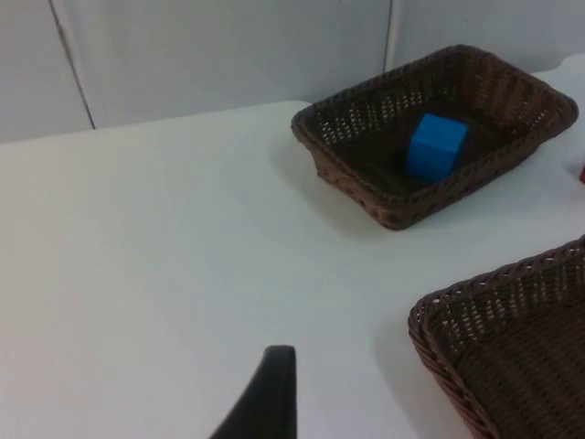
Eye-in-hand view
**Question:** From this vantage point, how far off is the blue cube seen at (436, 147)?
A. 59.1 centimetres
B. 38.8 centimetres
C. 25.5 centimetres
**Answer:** A

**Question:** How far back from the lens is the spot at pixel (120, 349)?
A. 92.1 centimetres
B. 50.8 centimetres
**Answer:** B

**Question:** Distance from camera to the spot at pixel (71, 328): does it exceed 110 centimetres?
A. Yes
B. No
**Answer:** B

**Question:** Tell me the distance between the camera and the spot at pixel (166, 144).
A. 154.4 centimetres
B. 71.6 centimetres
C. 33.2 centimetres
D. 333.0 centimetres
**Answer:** B

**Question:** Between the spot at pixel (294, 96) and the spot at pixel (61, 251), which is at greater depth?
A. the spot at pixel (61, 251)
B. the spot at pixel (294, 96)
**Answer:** B

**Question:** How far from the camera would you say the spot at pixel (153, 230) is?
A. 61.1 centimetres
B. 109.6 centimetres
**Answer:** A

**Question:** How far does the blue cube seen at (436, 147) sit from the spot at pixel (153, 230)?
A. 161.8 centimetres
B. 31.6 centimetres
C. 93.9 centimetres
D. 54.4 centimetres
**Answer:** B

